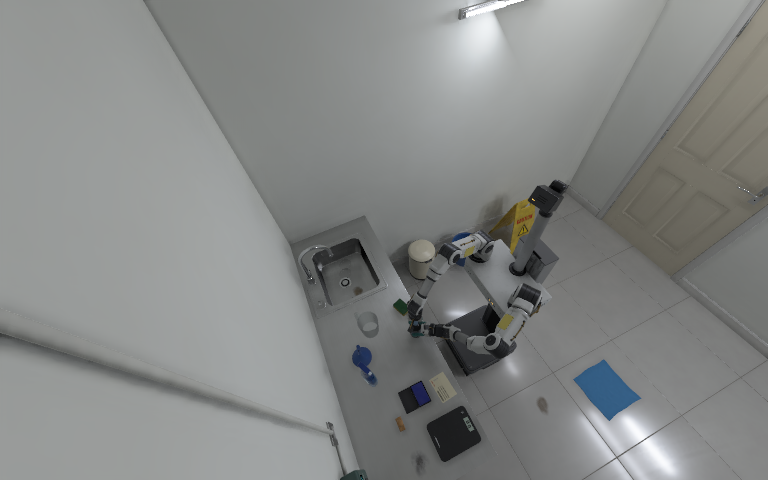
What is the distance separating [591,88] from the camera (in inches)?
94.93

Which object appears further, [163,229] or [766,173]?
[766,173]

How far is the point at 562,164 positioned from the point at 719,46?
1.28 m

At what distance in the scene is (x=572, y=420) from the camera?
2.21m

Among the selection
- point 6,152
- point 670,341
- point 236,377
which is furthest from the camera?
point 670,341

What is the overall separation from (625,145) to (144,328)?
353.2 cm

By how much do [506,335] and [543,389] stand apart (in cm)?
146.0

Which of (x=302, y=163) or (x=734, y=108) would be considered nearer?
(x=302, y=163)

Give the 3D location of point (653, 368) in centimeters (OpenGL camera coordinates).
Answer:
(211.9, -101.1, -236.3)

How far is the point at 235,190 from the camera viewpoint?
127.9cm

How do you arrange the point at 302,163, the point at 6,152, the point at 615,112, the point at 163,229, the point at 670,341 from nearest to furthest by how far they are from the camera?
the point at 6,152 → the point at 163,229 → the point at 302,163 → the point at 670,341 → the point at 615,112

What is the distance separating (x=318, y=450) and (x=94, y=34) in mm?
1198

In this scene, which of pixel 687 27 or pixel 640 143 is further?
pixel 640 143

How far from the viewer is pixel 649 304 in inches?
104.73

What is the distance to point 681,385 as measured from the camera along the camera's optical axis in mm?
2278

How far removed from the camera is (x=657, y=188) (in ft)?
8.54

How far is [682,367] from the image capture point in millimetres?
2348

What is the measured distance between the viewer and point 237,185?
1357 mm

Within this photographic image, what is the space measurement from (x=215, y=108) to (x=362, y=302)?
4.349 feet

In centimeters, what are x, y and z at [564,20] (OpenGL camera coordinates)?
(111.3, 135.4, -185.3)

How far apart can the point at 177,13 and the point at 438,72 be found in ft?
4.16

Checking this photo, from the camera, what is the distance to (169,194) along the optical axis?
2.153ft

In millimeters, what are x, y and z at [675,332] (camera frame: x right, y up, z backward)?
(2428, -770, -2503)
